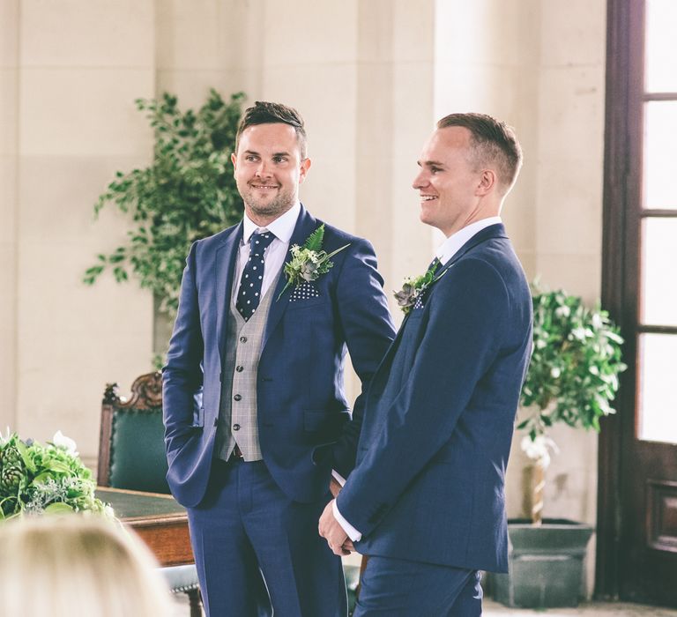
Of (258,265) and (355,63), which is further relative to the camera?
(355,63)

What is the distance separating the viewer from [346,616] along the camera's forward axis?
15.4ft

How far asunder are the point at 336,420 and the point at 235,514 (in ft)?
1.18

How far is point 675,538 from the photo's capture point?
27.3ft

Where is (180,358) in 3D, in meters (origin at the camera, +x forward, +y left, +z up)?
(5.02, 0.41, -0.13)

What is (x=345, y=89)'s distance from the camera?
27.6 ft

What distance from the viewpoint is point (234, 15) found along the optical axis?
9220 mm

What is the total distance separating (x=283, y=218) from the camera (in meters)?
4.88

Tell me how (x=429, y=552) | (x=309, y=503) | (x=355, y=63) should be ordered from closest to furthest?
1. (x=429, y=552)
2. (x=309, y=503)
3. (x=355, y=63)

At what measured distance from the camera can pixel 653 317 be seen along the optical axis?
8458mm

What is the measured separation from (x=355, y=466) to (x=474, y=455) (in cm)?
40

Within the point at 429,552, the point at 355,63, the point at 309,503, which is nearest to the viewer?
the point at 429,552

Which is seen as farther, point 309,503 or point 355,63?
point 355,63

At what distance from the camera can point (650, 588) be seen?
27.6 feet

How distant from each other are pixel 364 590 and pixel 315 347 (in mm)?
956

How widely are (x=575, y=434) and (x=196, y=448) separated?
13.5ft

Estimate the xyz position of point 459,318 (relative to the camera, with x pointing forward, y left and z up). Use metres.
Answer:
(3.68, -0.23, -0.02)

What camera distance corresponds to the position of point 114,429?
678 centimetres

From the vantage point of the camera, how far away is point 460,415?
148 inches

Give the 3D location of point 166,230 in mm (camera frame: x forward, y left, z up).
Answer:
(8774, 787, 356)

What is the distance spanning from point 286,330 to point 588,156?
13.8 feet

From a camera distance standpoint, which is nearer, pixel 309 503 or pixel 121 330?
pixel 309 503

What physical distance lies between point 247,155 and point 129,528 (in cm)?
107
